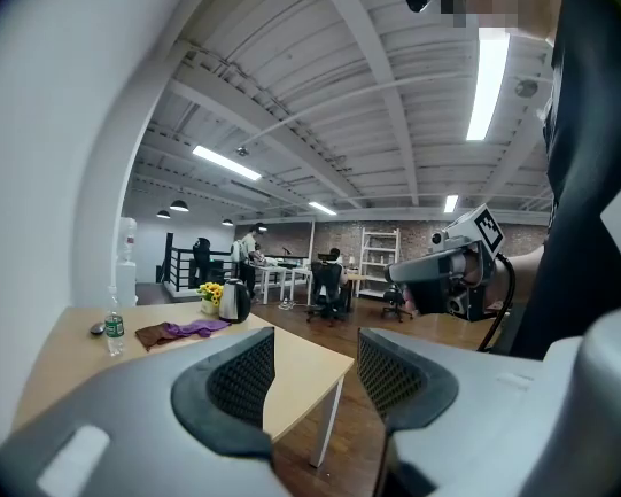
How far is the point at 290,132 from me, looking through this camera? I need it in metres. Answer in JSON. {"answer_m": 2.38}
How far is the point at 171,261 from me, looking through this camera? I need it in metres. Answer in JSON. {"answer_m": 3.59}
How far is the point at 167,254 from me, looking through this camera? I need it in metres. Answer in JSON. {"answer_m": 3.57}
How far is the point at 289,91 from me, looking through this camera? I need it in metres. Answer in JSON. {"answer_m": 1.64}
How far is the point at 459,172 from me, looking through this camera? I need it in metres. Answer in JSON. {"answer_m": 2.59}
